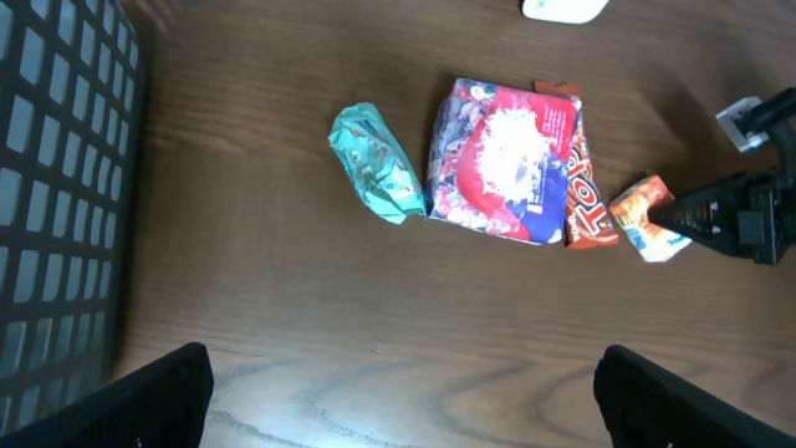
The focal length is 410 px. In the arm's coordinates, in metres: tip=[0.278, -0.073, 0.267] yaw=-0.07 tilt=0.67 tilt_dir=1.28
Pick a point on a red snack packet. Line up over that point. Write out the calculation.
Red snack packet: at (590, 228)
Going straight down, the gripper lands at: (345, 319)
Offset right in the picture ~ 0.230 m
Offset up in the picture ~ 0.089 m
Picture right, in the arm's axes = (cos(yaw), sin(yaw)) = (cos(-0.07), sin(-0.07)) = (0.998, -0.070)
Picture up, in the arm's axes = (-sin(yaw), cos(yaw)) = (0.070, 0.998)
Move = offset right * picture right + offset up * picture up = 0.230 * (0.998, -0.070) + 0.089 * (0.070, 0.998) = (0.236, 0.073) m
New position = tip + move = (0.278, -0.073) + (0.236, 0.073) = (0.514, 0.000) m
Length of the move = sqrt(0.236**2 + 0.073**2) = 0.247 m
Lined up before the move (within 0.02 m)? 0.247 >= 0.02, so no
